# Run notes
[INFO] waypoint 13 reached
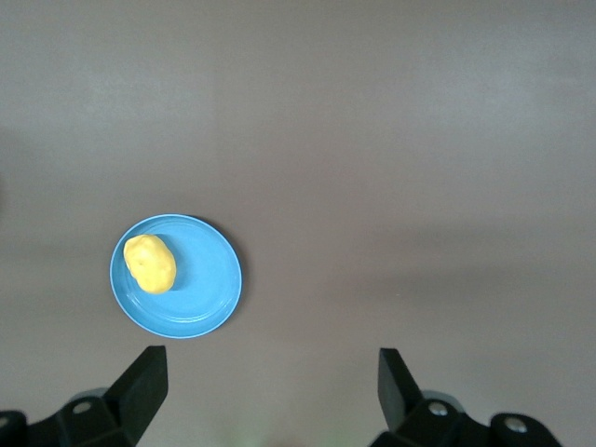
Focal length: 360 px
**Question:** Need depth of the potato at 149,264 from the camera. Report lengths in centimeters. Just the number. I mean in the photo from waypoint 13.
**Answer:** 50.6

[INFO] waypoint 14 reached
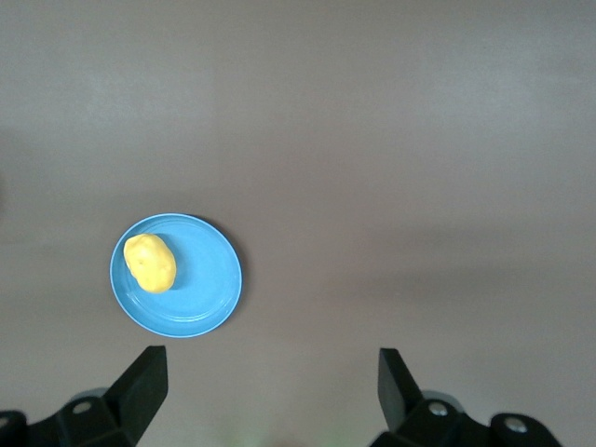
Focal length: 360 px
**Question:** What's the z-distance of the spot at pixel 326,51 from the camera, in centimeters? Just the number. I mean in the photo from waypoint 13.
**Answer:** 50.2

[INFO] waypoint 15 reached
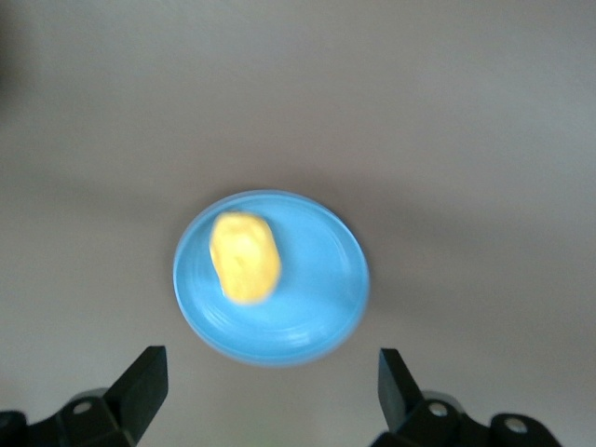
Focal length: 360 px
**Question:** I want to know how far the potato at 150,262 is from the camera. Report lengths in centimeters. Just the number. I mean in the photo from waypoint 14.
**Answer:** 50.6

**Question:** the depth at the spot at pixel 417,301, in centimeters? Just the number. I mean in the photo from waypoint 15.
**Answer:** 39.2

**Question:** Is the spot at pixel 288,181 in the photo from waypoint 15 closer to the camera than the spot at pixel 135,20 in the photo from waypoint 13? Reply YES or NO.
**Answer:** YES

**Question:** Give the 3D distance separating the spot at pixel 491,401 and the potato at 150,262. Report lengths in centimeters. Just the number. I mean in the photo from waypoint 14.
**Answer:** 60.0

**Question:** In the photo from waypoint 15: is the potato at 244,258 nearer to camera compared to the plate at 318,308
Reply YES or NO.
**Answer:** YES

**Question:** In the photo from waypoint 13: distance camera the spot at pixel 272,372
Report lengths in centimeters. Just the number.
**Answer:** 59.7

